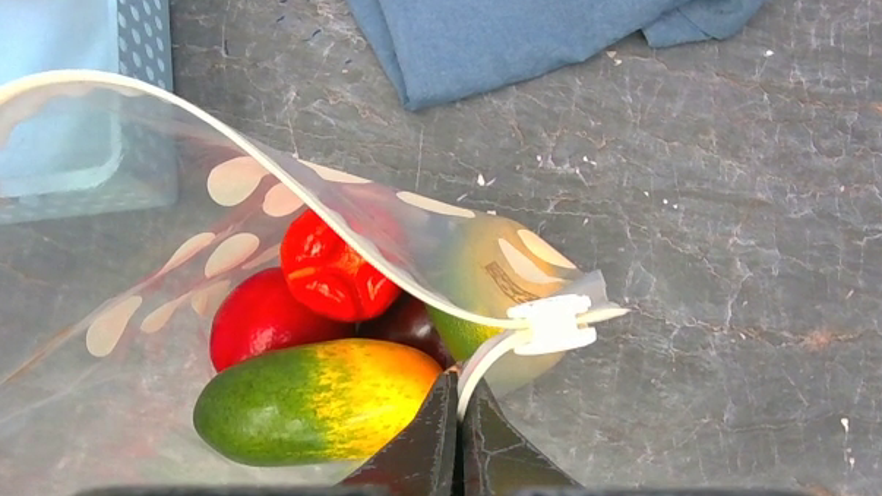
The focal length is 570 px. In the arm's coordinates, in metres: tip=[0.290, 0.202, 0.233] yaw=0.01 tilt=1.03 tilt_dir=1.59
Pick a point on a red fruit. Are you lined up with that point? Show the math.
Red fruit: at (258, 321)
Going straight down, the gripper lands at: (466, 389)
Error right in the picture ≈ -0.106 m
Error up in the picture ≈ 0.034 m
Picture right, in the arm's axes = (cos(yaw), sin(yaw)) = (cos(0.01), sin(0.01)) = (1.000, 0.010)
Picture up, in the arm's axes = (-sin(yaw), cos(yaw)) = (-0.010, 1.000)
Move = error right × picture right + error up × picture up = -0.106 × (1.000, 0.010) + 0.034 × (-0.010, 1.000) = (-0.106, 0.033) m
New position = tip + move = (0.290, 0.202) + (-0.106, 0.033) = (0.184, 0.235) m
Length of the move = √((-0.106)² + 0.033²) = 0.111 m
Lined up (within 0.02 m)? 0.111 ≥ 0.02, so no
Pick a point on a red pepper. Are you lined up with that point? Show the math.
Red pepper: at (332, 281)
Going straight down, the gripper lands at: (466, 389)
Error right in the picture ≈ -0.063 m
Error up in the picture ≈ 0.051 m
Picture right, in the arm's axes = (cos(yaw), sin(yaw)) = (cos(0.01), sin(0.01)) = (1.000, 0.010)
Picture up, in the arm's axes = (-sin(yaw), cos(yaw)) = (-0.010, 1.000)
Move = error right × picture right + error up × picture up = -0.063 × (1.000, 0.010) + 0.051 × (-0.010, 1.000) = (-0.064, 0.050) m
New position = tip + move = (0.290, 0.202) + (-0.064, 0.050) = (0.226, 0.252) m
Length of the move = √((-0.064)² + 0.050²) = 0.081 m
Lined up (within 0.02 m)? 0.081 ≥ 0.02, so no
